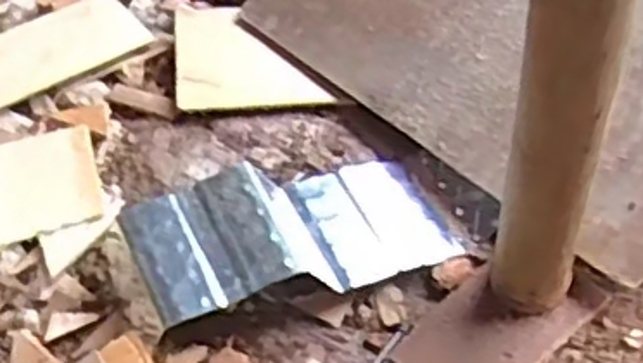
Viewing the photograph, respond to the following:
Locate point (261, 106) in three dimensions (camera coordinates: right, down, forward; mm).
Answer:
(-61, -77, 1008)

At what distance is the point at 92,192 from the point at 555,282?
0.435 m

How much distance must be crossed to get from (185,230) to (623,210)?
38.2 cm

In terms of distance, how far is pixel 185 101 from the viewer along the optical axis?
1016mm

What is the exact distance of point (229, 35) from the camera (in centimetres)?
104.8

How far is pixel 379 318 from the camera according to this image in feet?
2.845

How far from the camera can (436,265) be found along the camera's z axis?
2.911 ft

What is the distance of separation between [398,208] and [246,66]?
22.5 cm

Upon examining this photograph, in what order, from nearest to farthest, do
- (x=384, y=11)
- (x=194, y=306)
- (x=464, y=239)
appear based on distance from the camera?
(x=194, y=306)
(x=464, y=239)
(x=384, y=11)

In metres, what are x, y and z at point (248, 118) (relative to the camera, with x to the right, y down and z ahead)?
(-0.074, -0.064, 0.994)

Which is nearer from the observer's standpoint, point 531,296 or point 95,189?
point 531,296

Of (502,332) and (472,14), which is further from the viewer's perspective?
(472,14)

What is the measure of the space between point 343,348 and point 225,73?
1.076ft

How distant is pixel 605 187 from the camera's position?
861mm

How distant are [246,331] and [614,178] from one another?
351 millimetres

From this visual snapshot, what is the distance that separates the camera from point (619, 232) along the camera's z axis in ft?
2.791

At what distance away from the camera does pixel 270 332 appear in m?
0.839

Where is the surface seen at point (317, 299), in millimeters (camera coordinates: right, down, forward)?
(-4, 104, 855)

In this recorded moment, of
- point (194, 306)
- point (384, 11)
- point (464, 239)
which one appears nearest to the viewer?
point (194, 306)

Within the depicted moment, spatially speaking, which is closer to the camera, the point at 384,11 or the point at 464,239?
the point at 464,239

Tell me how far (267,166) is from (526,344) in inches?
12.00

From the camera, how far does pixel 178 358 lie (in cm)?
79.8

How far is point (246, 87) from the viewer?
3.324ft
